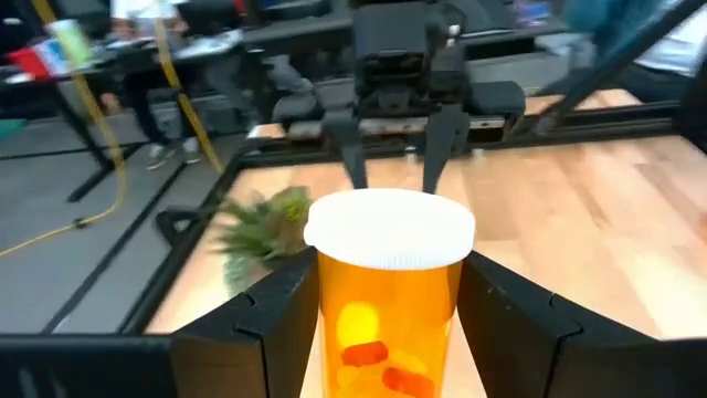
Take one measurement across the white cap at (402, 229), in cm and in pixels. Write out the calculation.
Actual span ~ 4.4 cm
Opposite edges: (308, 221), (473, 236)
Apparent span = sqrt((473 - 308)**2 + (236 - 221)**2) = 166 px
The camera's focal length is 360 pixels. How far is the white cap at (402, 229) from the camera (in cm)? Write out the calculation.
Depth = focal length * actual span / apparent span = 360 * 4.4 / 166 = 9.5 cm
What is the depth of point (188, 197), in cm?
207.7
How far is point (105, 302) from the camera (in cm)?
152.6
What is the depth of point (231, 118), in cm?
269.1
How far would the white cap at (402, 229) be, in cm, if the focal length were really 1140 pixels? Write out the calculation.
Depth = focal length * actual span / apparent span = 1140 * 4.4 / 166 = 30.2 cm
